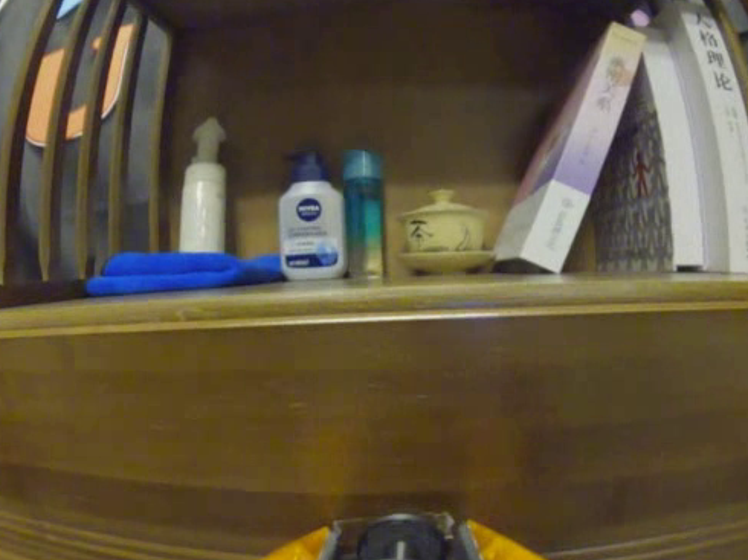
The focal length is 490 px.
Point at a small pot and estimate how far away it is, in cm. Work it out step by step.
Position in the image: (443, 228)
Edges: (402, 222), (484, 219)
Apparent span = sqrt((484 - 402)**2 + (222 - 219)**2) = 82 px
True span ~ 7.0 cm
Depth = focal length * true span / apparent span = 490 * 7.0 / 82 = 41.8 cm
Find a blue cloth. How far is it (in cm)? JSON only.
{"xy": [138, 273], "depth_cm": 34.3}
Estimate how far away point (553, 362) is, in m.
0.133
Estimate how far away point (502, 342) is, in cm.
13.2
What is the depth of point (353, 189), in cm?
44.9
